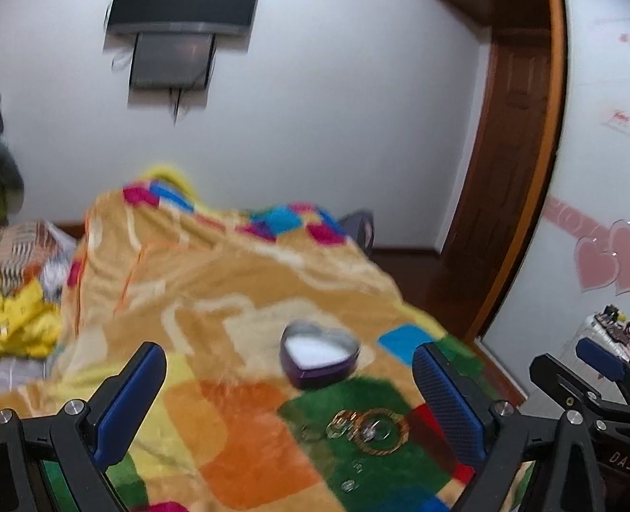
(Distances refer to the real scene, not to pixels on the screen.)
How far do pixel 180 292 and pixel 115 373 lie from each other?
0.609ft

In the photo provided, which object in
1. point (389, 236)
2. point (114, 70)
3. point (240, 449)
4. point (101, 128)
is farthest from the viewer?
point (389, 236)

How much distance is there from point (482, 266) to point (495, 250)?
0.526 feet

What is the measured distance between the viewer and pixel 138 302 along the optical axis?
0.417 meters

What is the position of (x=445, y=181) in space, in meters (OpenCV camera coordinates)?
(1.032, -0.580, 2.100)

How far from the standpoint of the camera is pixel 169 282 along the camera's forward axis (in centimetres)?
47.4

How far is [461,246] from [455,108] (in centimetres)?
105.4

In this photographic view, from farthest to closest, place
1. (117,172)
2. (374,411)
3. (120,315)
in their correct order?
1. (117,172)
2. (120,315)
3. (374,411)

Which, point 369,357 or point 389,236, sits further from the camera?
point 389,236

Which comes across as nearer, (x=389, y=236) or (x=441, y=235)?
(x=389, y=236)

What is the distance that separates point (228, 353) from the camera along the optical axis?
13.53 inches

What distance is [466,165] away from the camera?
2012 mm

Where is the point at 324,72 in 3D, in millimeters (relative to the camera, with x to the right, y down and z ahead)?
(74, -1019, 1406)

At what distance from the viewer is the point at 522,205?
1.569 m

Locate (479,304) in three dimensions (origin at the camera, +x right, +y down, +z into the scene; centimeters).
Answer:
(117.8, 33.2, 184.3)

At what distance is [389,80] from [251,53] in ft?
2.801

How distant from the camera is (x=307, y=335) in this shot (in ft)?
1.275

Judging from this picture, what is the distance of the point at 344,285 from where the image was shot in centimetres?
55.0

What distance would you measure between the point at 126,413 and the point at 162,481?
178 millimetres

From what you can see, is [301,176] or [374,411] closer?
[374,411]

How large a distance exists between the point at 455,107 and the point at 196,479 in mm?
2376

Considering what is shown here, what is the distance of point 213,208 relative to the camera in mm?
1561

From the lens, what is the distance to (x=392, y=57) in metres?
1.481
